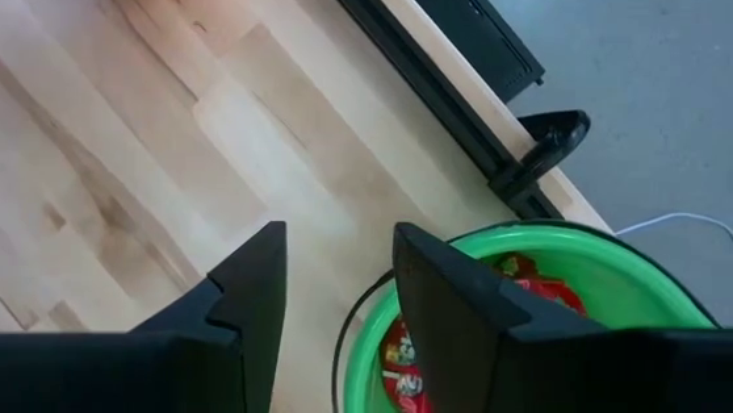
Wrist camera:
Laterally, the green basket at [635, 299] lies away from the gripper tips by 14.2 cm to the right.
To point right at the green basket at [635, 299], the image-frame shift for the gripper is down.
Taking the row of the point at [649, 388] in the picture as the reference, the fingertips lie above it.
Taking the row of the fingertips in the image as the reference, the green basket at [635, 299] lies below it.
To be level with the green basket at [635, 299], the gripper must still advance 7.0 cm.
